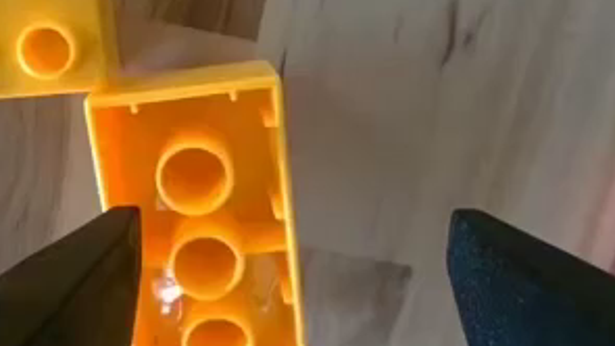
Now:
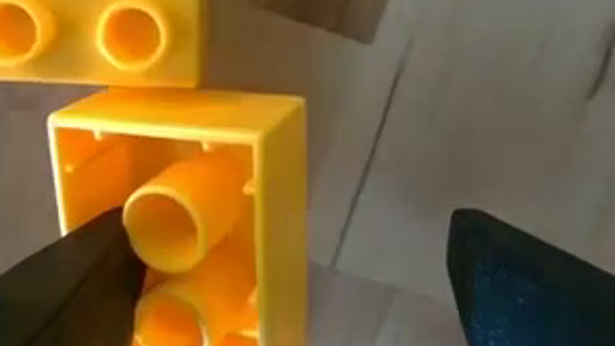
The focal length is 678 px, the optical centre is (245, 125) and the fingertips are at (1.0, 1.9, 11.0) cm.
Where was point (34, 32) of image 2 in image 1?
out of view
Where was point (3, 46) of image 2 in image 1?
out of view
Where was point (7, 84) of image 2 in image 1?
out of view
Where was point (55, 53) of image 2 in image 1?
out of view
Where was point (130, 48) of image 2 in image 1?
[45, 61]
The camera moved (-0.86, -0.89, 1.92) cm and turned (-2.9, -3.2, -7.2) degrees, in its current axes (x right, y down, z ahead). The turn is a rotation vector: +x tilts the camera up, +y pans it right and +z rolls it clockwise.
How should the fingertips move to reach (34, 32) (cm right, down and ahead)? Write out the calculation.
In image 1: out of view, so can't triangulate
Estimated depth ≈ 9.1 cm
Right of the camera = (x − centre x) × depth ÷ focal length = (34 − 245) × 9.1 ÷ 678 = -2.8 cm
Down from the camera = (y − centre y) × depth ÷ focal length = (32 − 125) × 9.1 ÷ 678 = -1.2 cm
Offset = (right, down, depth) − fingertips = (-2.8, -1.2, 9.1) − (1.0, 1.9, 11.0) = (-3.8, -3.1, -1.9) cm
Is that point where the fingertips would close? no
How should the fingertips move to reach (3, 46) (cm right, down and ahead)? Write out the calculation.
In image 1: out of view, so can't triangulate
Estimated depth ≈ 9.0 cm
Right of the camera = (x − centre x) × depth ÷ focal length = (3 − 245) × 9.0 ÷ 678 = -3.2 cm
Down from the camera = (y − centre y) × depth ÷ focal length = (46 − 125) × 9.0 ÷ 678 = -1.0 cm
Offset = (right, down, depth) − fingertips = (-3.2, -1.0, 9.0) − (1.0, 1.9, 11.0) = (-4.2, -2.9, -2.0) cm
Is that point where the fingertips would close? no
